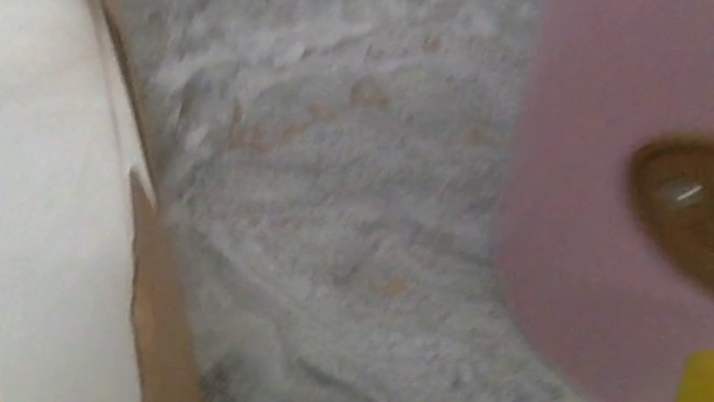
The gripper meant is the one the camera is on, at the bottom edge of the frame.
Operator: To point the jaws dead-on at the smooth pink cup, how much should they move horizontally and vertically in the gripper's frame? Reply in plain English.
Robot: Move 4.6cm right and 5.0cm up.
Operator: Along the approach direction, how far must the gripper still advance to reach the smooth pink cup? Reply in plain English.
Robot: 1.4cm or so.
